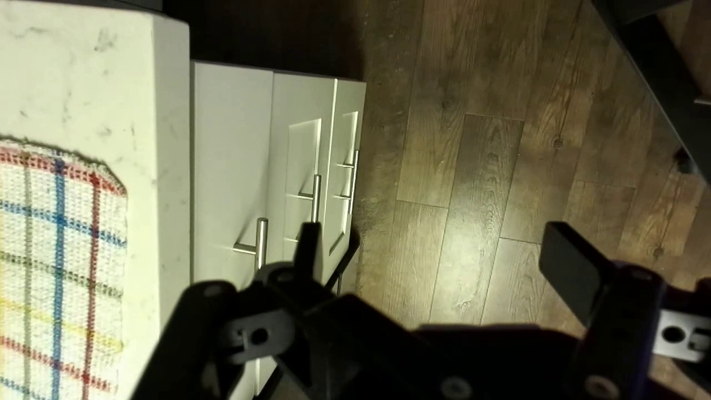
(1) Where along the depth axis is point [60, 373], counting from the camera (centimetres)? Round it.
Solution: It's about 35 centimetres away.
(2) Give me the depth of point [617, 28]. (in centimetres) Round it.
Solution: 91 centimetres or so.
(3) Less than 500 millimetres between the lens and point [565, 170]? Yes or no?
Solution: No
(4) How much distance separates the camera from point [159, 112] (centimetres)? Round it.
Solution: Maybe 28 centimetres.
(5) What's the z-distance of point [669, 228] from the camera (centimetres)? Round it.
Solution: Depth: 108 centimetres.
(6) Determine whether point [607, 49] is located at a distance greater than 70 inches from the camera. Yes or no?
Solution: No
